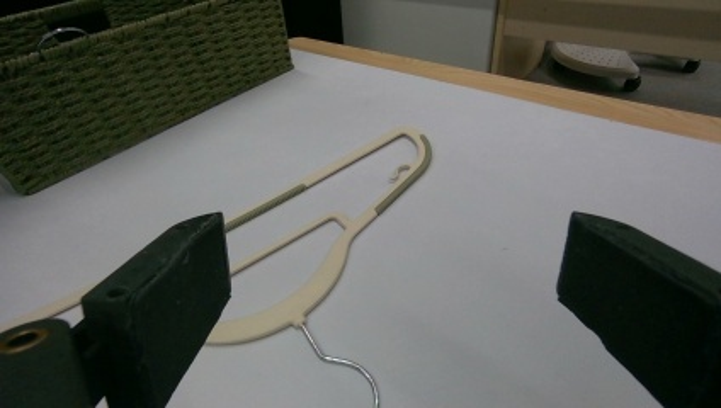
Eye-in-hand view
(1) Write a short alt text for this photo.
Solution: A beige clothes hanger with a metal hook lies on a white tabletop near a green woven basket.
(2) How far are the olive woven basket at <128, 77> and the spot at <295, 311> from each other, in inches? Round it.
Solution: About 13 in apart.
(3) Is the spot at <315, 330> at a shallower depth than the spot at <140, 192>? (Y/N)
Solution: Y
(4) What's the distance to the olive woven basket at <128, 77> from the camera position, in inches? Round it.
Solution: Roughly 16 in from the viewpoint.
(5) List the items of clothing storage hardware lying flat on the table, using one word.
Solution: Hanger
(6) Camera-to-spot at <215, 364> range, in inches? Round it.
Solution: Around 9 in.
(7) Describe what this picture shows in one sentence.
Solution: Two dark gripper fingers reach over a white table with a wooden edge, where a cream-coloured hanger lies in front of a green woven basket.
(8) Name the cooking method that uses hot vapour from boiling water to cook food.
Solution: Steaming
